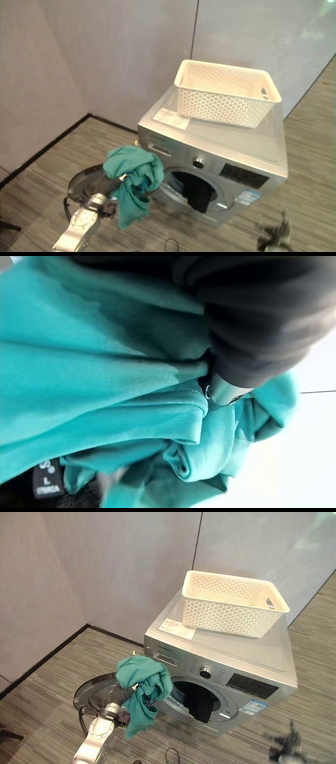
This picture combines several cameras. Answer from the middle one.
<question>How much distance separates the camera from the spot at pixel (56, 263), in cm?</question>
<answer>6.3</answer>
<question>How far does the spot at pixel (150, 292) lie from the point of view of this shot, in cm?</question>
<answer>7.2</answer>
<question>How much distance separates the camera from the spot at pixel (67, 302), in cm?</question>
<answer>7.2</answer>
<question>Give the depth of the spot at pixel (133, 382) relative to the camera. Report lengths in cm.</question>
<answer>8.7</answer>
<question>Depth to the spot at pixel (14, 384), please. Report lengths in cm.</question>
<answer>8.1</answer>
